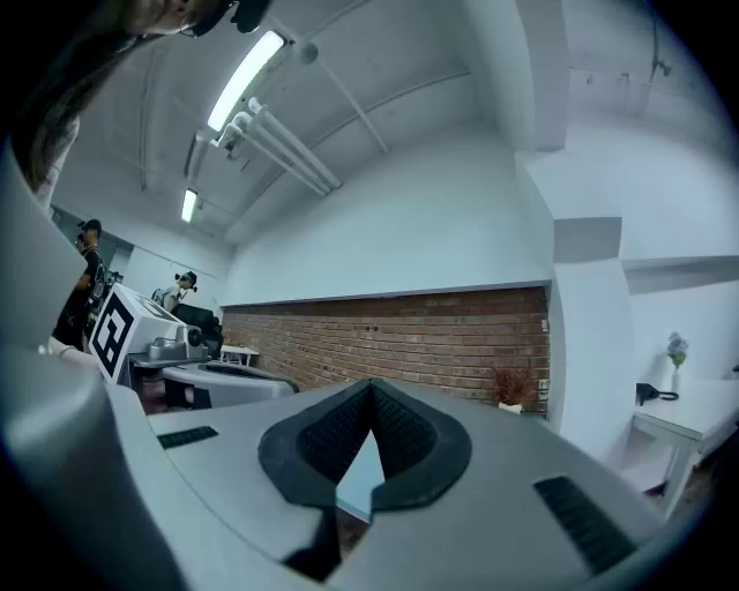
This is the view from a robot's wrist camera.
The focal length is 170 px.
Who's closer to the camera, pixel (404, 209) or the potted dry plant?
potted dry plant
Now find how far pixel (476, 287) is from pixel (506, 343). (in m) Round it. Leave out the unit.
0.35
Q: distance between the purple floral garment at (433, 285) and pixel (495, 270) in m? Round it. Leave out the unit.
Not in the image.
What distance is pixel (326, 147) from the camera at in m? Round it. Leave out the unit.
1.67
